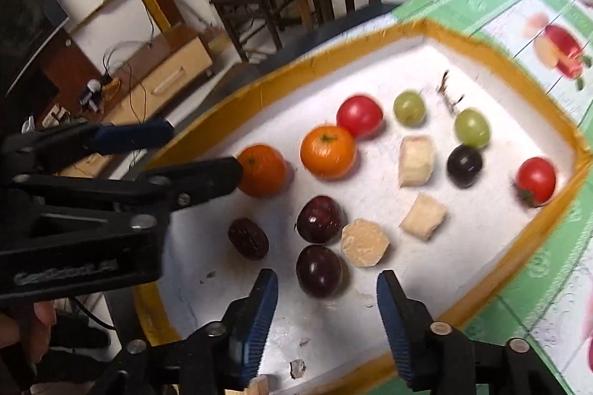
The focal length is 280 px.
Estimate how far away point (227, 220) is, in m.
0.182
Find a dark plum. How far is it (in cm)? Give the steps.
Location: (319, 271)
Opposite edges: (297, 261), (345, 284)
Size in pixels = √((345 - 297)² + (284 - 261)²) = 53 px
Real size ≈ 2.9 cm
Distance = focal length · real size / size in pixels = 280 · 2.9 / 53 = 15.3 cm
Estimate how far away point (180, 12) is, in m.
1.314
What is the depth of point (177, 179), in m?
0.100
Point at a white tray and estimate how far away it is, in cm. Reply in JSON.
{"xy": [408, 30], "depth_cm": 20.5}
